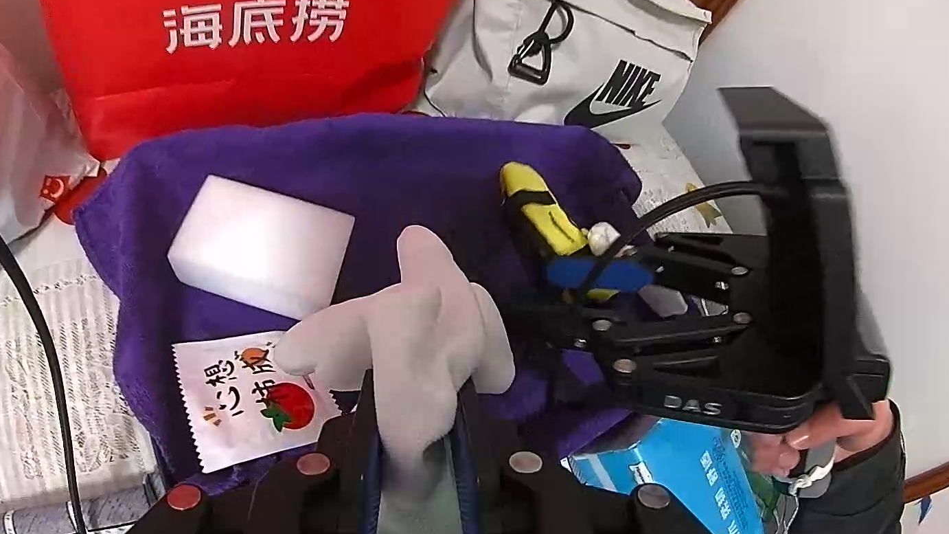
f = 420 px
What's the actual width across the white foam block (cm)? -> 5.5 centimeters
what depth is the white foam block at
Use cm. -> 18.1 centimeters
